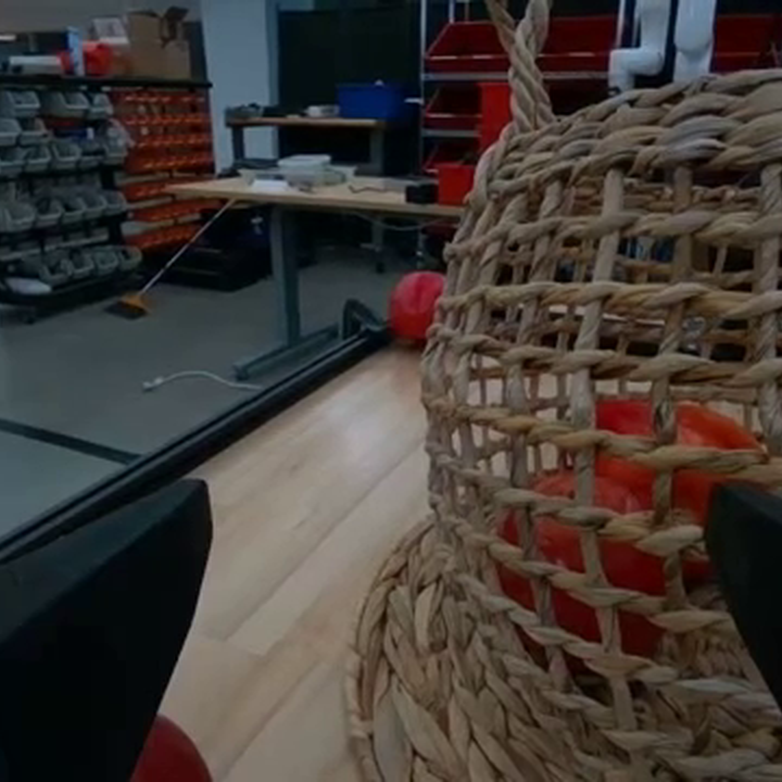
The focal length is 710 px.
Based on the hand-eye camera, up or down to aim at the fruit at x=561, y=544?
=> down
would 0.15 metres of forward travel leave the gripper short of the fruit at x=561, y=544
Reply YES or NO.
=> NO
does the tool need to go right to center on the fruit at x=561, y=544
Reply YES or NO.
=> YES
